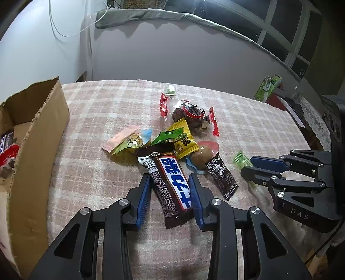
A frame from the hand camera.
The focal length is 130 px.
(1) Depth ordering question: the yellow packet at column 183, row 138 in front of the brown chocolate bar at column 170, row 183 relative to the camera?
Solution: no
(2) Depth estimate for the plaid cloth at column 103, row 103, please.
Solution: About 0.185 m from the camera.
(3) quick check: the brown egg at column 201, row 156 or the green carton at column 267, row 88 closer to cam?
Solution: It looks like the brown egg is nearer.
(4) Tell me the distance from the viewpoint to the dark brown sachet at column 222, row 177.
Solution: 0.132 m or so.
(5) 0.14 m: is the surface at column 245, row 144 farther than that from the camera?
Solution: yes
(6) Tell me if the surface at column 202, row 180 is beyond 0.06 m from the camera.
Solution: yes
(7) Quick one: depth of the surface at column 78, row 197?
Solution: That's 0.098 m.
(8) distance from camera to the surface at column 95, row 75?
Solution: The surface at column 95, row 75 sits about 0.566 m away.
